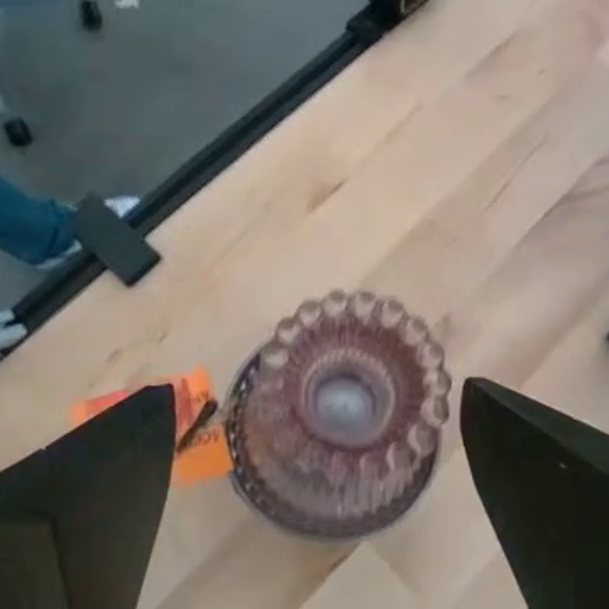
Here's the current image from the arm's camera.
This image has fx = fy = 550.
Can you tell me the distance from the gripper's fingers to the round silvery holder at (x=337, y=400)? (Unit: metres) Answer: Approximately 0.005 m.
